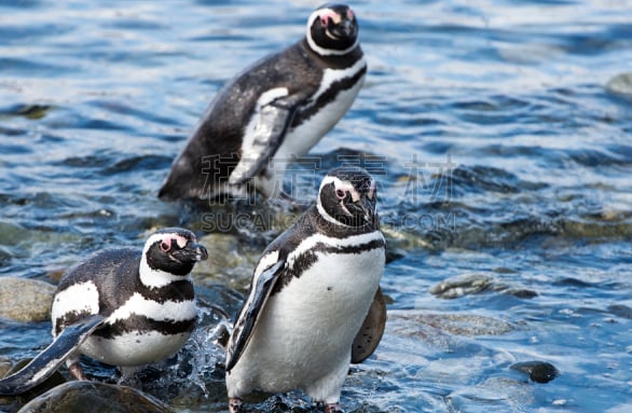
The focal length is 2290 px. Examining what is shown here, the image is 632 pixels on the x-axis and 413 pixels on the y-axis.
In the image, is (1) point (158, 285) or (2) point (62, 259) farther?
(2) point (62, 259)

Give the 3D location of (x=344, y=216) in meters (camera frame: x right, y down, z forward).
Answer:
(0.12, 0.04, 9.57)

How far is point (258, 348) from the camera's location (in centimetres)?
1036

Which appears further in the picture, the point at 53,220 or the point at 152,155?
the point at 152,155

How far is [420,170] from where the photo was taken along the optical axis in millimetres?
17698

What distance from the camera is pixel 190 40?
2433cm

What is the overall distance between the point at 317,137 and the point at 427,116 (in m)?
3.82

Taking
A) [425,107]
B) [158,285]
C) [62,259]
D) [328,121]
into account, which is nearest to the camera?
[158,285]

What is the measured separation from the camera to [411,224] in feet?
51.4

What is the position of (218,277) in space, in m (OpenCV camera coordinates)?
(-0.58, 0.42, 13.63)

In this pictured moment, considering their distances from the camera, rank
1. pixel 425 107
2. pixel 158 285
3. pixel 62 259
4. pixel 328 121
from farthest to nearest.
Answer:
1. pixel 425 107
2. pixel 328 121
3. pixel 62 259
4. pixel 158 285

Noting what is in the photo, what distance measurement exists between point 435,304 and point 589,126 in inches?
273

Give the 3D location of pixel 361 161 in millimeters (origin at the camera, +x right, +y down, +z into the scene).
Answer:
(363, -359, 18153)

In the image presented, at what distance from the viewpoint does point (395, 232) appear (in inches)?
608

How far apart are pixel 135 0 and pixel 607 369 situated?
644 inches

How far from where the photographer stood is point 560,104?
20.8m

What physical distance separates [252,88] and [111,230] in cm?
164

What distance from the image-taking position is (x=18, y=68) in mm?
22087

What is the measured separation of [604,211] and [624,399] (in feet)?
18.2

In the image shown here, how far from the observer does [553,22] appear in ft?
85.0

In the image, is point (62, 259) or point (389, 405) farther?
point (62, 259)

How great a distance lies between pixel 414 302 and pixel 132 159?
16.9ft

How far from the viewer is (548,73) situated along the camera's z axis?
22623 mm
